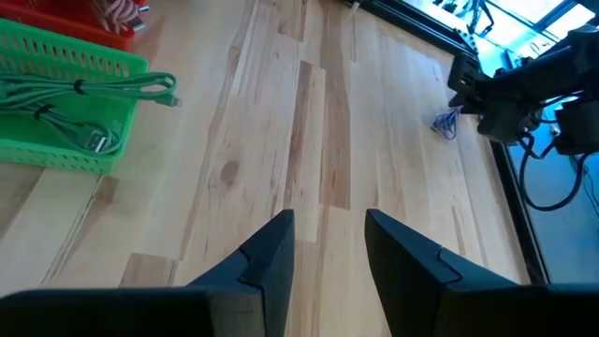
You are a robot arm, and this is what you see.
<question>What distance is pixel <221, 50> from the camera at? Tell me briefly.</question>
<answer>The picture puts pixel <221, 50> at a depth of 411mm.</answer>
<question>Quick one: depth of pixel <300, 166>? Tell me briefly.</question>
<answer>The z-distance from the camera to pixel <300, 166> is 379mm.</answer>
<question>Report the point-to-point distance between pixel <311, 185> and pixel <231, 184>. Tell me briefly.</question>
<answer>The estimated distance from pixel <231, 184> to pixel <311, 185> is 97mm.</answer>
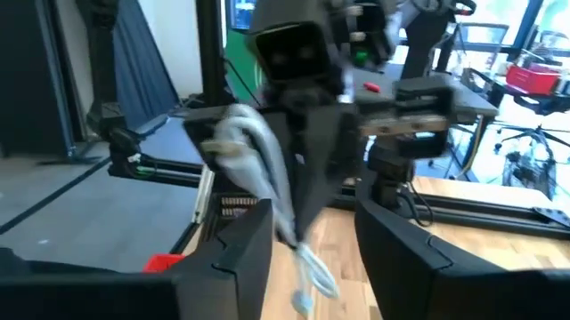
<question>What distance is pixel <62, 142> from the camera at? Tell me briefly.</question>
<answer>The picture puts pixel <62, 142> at a depth of 2279mm.</answer>
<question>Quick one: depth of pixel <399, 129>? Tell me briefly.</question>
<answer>The z-distance from the camera to pixel <399, 129> is 182mm.</answer>
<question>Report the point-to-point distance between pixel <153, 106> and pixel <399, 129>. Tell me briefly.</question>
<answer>The estimated distance from pixel <399, 129> to pixel <153, 106> is 3248mm.</answer>
